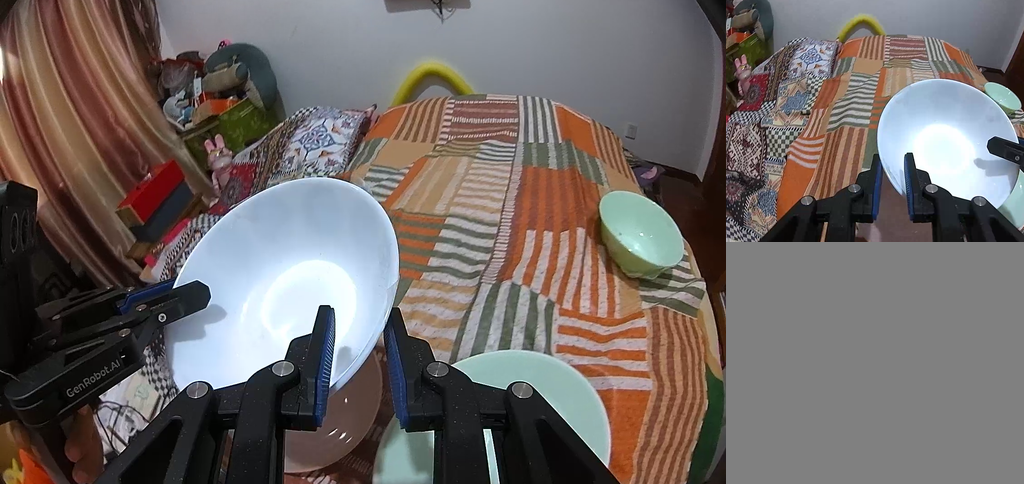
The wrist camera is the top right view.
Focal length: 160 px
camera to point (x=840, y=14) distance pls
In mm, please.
Estimated at 1190 mm.

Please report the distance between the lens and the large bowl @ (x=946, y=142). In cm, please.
It's 15.9 cm away.

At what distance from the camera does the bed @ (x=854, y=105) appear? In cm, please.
Around 41.4 cm.

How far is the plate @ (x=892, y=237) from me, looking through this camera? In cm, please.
Estimated at 20.0 cm.

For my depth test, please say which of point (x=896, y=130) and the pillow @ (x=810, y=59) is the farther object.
The pillow @ (x=810, y=59) is further.

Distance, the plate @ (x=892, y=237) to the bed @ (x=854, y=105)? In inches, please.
About 12.6 in.

